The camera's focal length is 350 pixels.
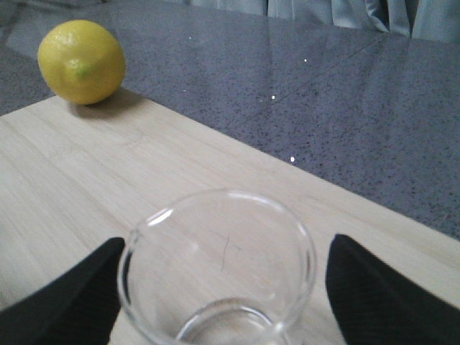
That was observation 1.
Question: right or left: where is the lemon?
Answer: left

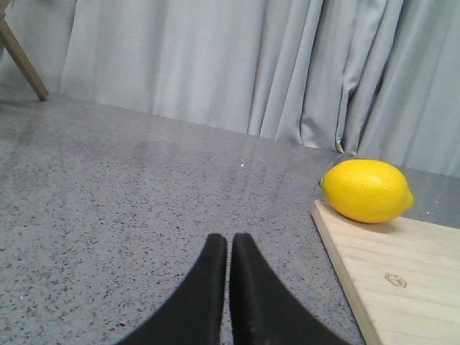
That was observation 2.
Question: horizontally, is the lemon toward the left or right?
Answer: right

